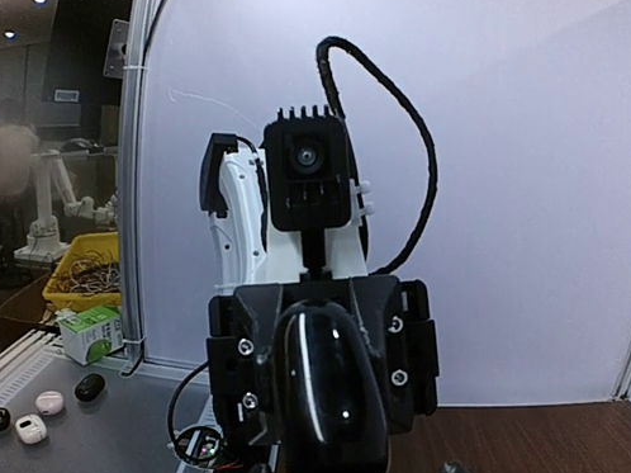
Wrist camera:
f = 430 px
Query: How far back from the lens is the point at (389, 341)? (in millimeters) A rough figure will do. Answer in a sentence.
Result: The depth of the point at (389, 341) is 161 mm.
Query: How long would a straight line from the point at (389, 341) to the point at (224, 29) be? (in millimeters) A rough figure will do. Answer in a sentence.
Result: Between the point at (389, 341) and the point at (224, 29), the distance is 621 mm.
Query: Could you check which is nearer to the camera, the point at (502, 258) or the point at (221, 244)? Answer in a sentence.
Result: Of the point at (502, 258) and the point at (221, 244), the shallower in depth is the point at (221, 244).
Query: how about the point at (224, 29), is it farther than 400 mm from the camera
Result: Yes
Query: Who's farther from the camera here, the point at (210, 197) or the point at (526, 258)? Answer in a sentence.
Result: For the point at (210, 197) versus the point at (526, 258), the deeper object is the point at (526, 258).
